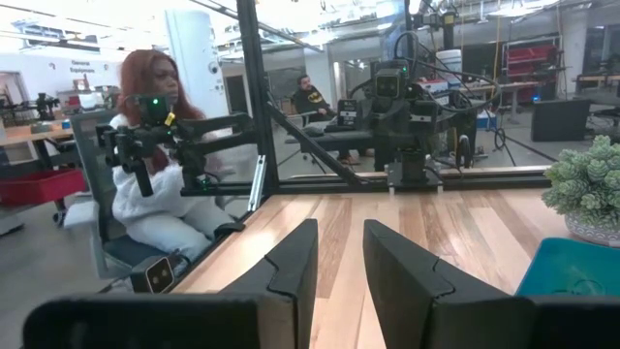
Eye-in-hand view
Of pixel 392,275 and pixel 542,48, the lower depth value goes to pixel 392,275.
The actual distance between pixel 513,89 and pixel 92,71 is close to 16.8 feet.
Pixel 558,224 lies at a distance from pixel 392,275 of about 1.9 feet.
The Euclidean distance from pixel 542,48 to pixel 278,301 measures 14.6 feet.
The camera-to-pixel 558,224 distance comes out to 1.7 feet.
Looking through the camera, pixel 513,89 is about 11.7 feet away.
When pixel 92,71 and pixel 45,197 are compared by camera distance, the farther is pixel 92,71.
